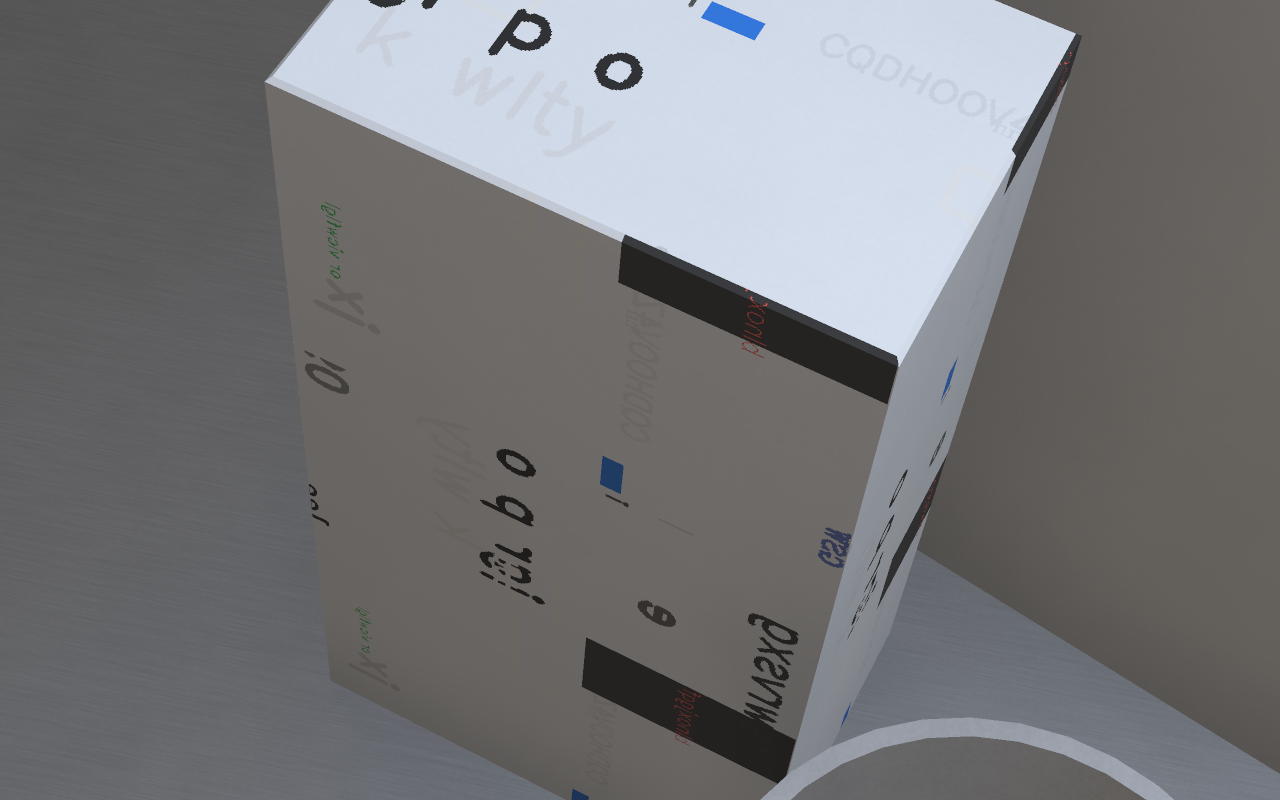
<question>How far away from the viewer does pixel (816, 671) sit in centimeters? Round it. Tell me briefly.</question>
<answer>Depth: 37 cm.</answer>
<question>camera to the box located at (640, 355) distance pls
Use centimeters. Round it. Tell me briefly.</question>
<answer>Around 32 cm.</answer>
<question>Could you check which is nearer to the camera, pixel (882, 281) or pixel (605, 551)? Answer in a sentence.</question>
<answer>Pretty sure it's pixel (882, 281).</answer>
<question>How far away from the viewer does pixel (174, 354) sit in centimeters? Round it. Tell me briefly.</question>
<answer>Estimated at 50 cm.</answer>
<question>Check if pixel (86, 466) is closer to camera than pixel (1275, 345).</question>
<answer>No</answer>
